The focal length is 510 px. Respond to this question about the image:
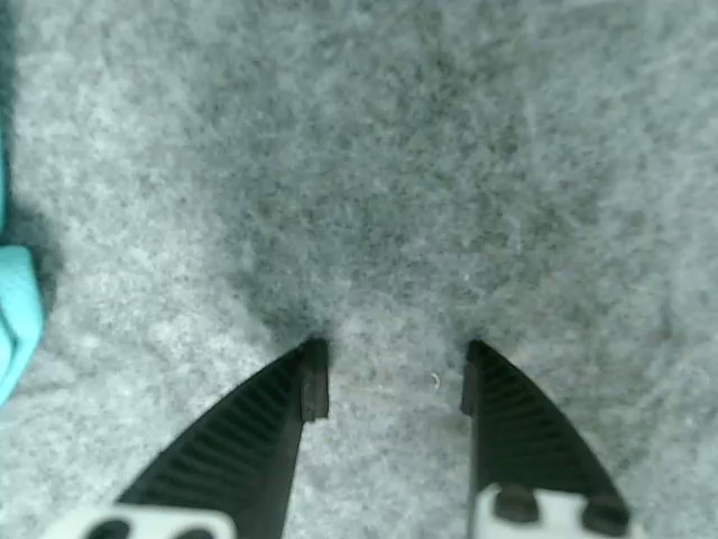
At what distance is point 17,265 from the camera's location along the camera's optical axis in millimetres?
126

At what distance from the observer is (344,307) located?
141mm

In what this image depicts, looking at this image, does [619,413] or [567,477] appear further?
[619,413]

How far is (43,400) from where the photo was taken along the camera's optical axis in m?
0.153

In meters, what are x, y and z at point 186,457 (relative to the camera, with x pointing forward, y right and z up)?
(0.090, -0.028, -0.034)

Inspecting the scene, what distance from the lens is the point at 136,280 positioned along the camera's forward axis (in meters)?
0.138

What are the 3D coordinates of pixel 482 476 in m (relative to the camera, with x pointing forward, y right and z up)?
(0.085, 0.022, -0.035)

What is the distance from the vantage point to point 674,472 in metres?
0.160

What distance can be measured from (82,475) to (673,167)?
0.630 feet

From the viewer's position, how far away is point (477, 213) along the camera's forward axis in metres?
0.132

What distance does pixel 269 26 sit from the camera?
0.383 ft

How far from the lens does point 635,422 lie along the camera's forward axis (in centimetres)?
15.4

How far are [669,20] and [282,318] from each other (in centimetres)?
11.8

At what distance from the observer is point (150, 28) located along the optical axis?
0.116 metres

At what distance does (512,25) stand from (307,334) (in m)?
0.092

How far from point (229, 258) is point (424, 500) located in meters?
0.099

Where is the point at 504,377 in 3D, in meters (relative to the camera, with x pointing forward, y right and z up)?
(0.115, 0.035, -0.025)

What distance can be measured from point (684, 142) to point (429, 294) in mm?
73

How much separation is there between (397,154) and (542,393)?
0.210ft
